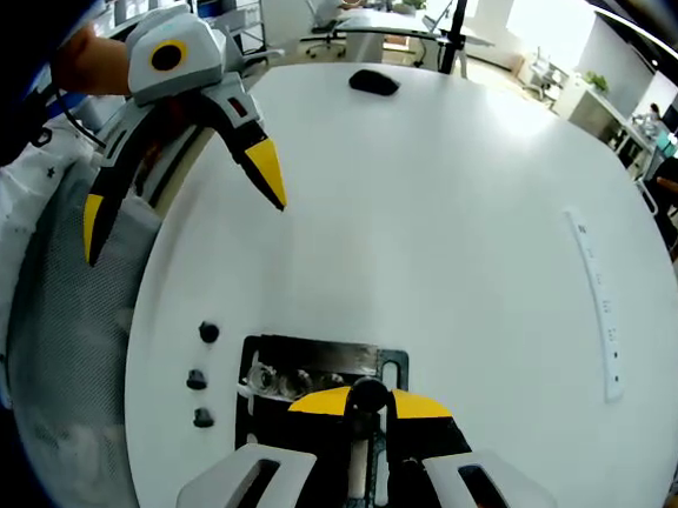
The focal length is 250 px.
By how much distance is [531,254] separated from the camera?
0.23 metres

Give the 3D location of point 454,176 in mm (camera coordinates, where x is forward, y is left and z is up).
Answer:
(286, -145, 102)

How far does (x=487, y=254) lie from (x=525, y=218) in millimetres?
99

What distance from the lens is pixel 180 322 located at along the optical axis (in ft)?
0.67

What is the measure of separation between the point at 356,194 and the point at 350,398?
8.53 inches

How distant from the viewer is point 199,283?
0.22 meters

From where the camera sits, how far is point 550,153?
34.0cm

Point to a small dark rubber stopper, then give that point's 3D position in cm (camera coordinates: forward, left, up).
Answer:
(367, 396), at (11.0, -1.3, -7.1)

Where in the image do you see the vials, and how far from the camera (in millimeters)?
(284,381), 137 millimeters

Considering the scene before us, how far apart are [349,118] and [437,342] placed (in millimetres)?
337

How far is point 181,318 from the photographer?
0.21 m

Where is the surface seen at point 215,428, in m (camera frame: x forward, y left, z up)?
(0.159, 0.112, -0.146)

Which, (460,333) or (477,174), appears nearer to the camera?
(460,333)

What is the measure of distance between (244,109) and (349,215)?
0.485 ft

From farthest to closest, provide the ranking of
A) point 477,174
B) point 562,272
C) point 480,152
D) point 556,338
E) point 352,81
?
point 352,81, point 480,152, point 477,174, point 562,272, point 556,338

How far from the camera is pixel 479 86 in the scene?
46.6 cm

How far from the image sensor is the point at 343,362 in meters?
0.15

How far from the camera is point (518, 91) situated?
234.8 centimetres

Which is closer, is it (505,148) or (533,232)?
(533,232)
